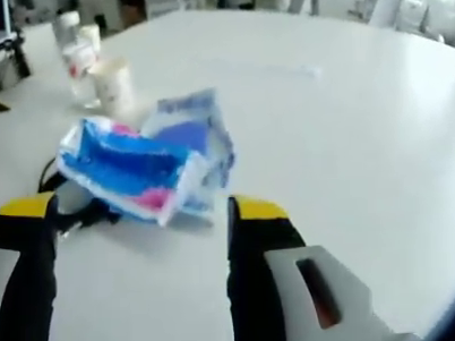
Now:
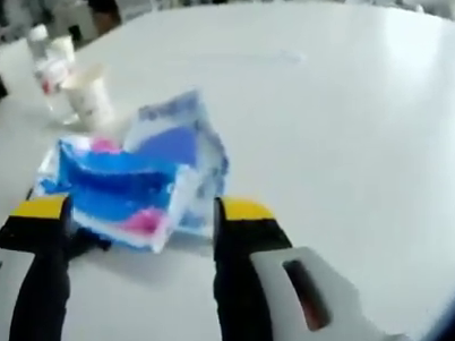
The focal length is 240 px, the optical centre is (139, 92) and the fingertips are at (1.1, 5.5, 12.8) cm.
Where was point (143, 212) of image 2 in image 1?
[153, 190]
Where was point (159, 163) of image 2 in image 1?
[172, 148]
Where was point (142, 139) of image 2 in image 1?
[158, 128]
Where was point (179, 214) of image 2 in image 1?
[184, 196]
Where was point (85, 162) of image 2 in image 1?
[106, 141]
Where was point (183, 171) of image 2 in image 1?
[194, 157]
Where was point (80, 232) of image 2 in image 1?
[94, 202]
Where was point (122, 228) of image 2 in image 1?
[133, 201]
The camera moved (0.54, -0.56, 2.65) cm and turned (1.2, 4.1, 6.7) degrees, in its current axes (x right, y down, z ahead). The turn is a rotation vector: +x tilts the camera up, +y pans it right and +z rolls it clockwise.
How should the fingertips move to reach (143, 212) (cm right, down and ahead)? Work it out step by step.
Match in image 1: (153, 190)
Lens distortion: too large to triangulate
Depth: about 17.8 cm
Right of the camera: about 0.3 cm
Down from the camera: about 9.7 cm
Offset = (right, down, depth) - fingertips = (0.3, 9.7, 17.8) - (1.1, 5.5, 12.8) = (-0.8, 4.2, 5.0) cm
Would the fingertips close on that exact spot? no
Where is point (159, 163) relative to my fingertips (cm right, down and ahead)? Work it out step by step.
Match in image 1: (172, 148)
Lens distortion: too large to triangulate
Depth: about 19.2 cm
Right of the camera: about 1.6 cm
Down from the camera: about 5.9 cm
Offset = (right, down, depth) - fingertips = (1.6, 5.9, 19.2) - (1.1, 5.5, 12.8) = (0.5, 0.4, 6.4) cm
Would the fingertips close on that exact spot? no
